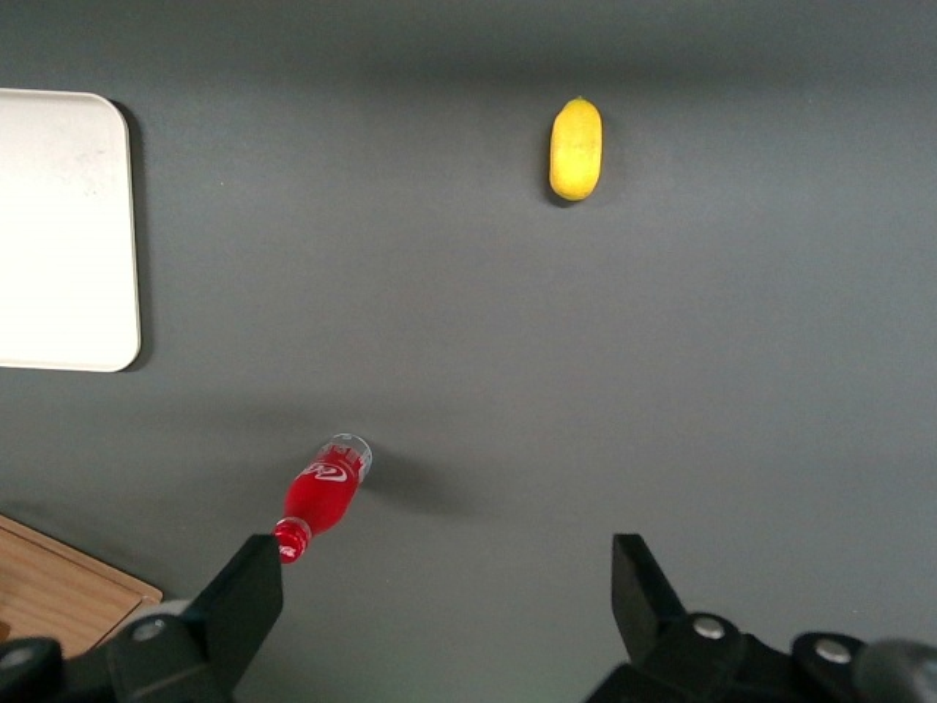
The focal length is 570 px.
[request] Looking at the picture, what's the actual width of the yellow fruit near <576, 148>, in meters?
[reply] Something like 0.047 m.
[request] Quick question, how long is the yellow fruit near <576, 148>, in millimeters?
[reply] 92 mm, roughly.
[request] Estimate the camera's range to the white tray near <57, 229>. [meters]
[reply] 0.559 m, roughly.
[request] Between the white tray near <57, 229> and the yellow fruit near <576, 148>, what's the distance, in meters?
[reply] Roughly 0.514 m in a straight line.
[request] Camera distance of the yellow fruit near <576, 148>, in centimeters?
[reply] 49.8 cm.
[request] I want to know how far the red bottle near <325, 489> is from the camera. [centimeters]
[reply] About 48.0 cm.
